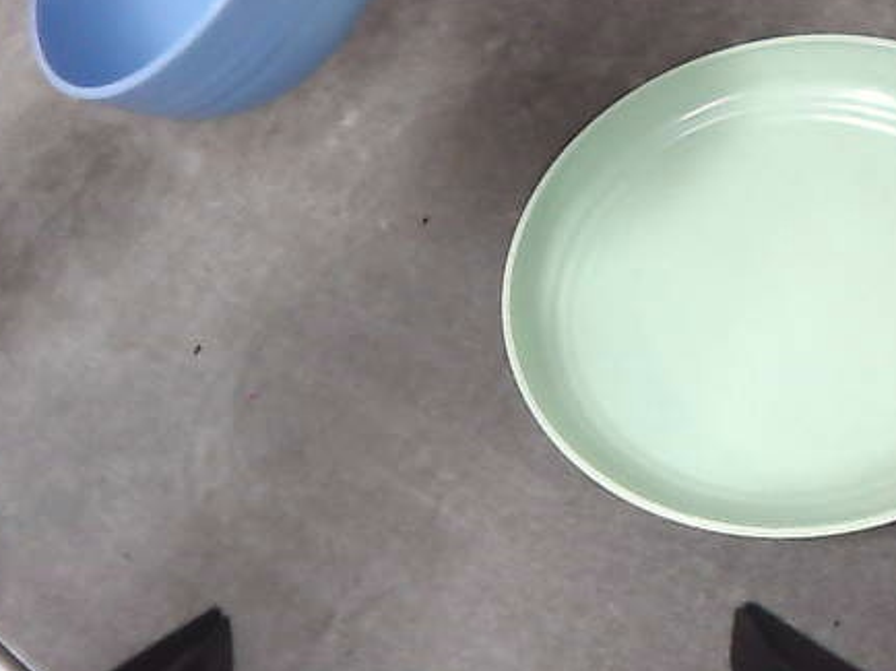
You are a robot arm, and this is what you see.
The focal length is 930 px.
fingers to the green plate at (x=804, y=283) forward along the gripper's pointing direction ... 23.4 centimetres.
fingertip-to-green plate lateral offset ... 11.9 centimetres to the right.
